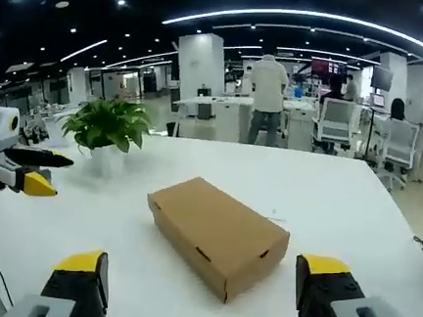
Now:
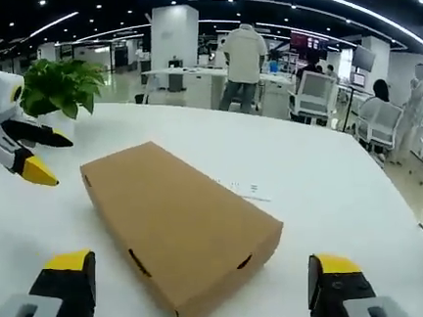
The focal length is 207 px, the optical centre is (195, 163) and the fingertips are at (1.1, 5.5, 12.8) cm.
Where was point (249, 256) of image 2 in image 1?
[266, 251]
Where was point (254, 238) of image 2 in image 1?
[268, 240]
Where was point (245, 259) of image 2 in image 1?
[263, 252]
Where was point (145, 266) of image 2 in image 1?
[207, 255]
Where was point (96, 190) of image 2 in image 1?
[165, 212]
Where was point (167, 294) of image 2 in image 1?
[219, 268]
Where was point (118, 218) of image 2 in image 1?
[186, 228]
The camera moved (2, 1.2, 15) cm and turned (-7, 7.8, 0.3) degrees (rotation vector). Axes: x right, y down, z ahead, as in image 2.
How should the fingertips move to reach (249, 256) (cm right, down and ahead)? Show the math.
Same point in image 1: (266, 251)
Lens distortion: too large to triangulate
Depth ≈ 18.5 cm
Right of the camera ≈ 5.3 cm
Down from the camera ≈ 9.2 cm
From the fingertips = (right, down, depth) - fingertips = (5.3, 9.2, 18.5) - (1.1, 5.5, 12.8) = (4.2, 3.7, 5.7) cm
Between the fingers? no
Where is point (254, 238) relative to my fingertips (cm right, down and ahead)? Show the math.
Same point in image 1: (268, 240)
Lens distortion: too large to triangulate
Depth ≈ 20.2 cm
Right of the camera ≈ 6.1 cm
Down from the camera ≈ 7.9 cm
From the fingertips = (right, down, depth) - fingertips = (6.1, 7.9, 20.2) - (1.1, 5.5, 12.8) = (5.0, 2.4, 7.4) cm
Between the fingers? no
